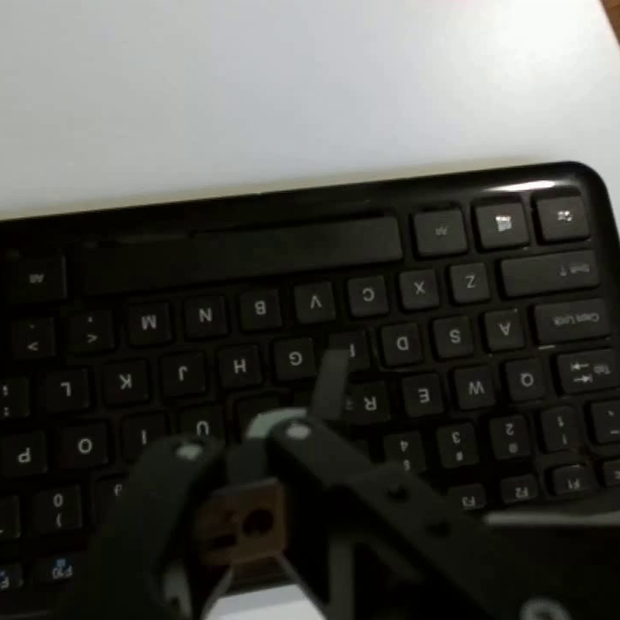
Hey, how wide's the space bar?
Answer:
~1.7 cm
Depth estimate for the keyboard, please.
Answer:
~21.2 cm
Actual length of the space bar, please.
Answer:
~11.2 cm
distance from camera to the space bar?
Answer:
~22.2 cm
